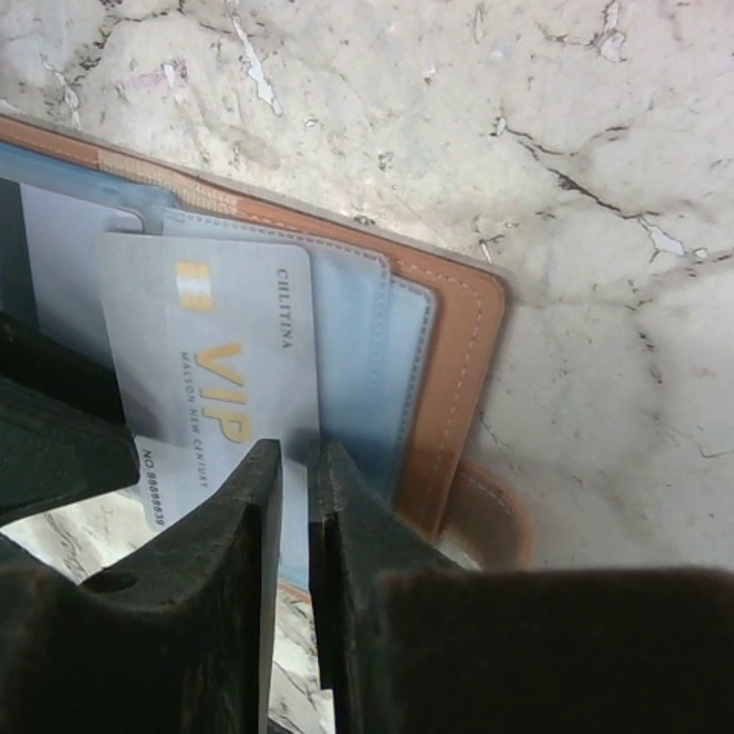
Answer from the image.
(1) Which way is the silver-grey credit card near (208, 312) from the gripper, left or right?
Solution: Left, that's it.
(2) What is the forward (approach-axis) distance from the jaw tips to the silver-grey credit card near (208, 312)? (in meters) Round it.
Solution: Approximately 0.03 meters.
